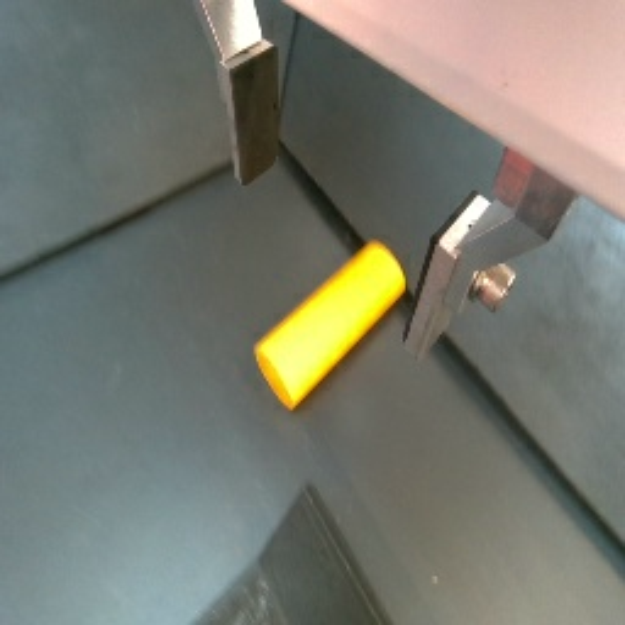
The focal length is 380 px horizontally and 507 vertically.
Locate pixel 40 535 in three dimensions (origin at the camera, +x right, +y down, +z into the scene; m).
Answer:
(-0.129, 0.081, 0.185)

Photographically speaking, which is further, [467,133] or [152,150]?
[152,150]

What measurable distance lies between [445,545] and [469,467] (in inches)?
1.47

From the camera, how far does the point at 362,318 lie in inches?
9.20

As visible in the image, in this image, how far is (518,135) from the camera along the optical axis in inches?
2.43

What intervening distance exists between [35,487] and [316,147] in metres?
0.249

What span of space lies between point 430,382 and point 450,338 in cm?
2.4

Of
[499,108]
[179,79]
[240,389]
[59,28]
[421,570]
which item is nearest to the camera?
[499,108]

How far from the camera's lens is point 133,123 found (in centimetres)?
27.5

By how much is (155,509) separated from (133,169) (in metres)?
0.183

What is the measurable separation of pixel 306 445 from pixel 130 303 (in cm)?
13.6

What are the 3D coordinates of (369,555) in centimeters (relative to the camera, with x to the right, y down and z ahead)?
(3.2, 9.0, 18.9)

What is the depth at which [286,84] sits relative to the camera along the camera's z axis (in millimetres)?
328

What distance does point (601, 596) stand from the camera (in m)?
0.186

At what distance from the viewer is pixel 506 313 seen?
0.223 m

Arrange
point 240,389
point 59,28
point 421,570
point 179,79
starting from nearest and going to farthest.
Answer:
1. point 421,570
2. point 240,389
3. point 59,28
4. point 179,79

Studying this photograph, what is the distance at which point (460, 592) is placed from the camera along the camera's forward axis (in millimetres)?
183

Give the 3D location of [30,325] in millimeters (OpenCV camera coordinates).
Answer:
(-173, 5, 239)

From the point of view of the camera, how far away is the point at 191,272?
0.267 meters

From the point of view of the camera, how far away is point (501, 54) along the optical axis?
5.9 centimetres

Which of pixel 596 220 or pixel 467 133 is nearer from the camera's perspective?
pixel 596 220

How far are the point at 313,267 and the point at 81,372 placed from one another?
0.513 feet
